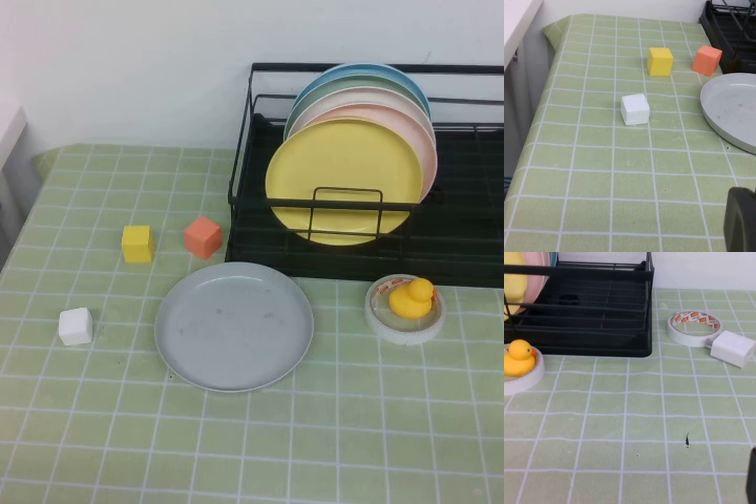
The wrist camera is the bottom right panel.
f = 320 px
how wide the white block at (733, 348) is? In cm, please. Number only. 6.3
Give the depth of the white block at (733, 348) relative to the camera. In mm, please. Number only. 480
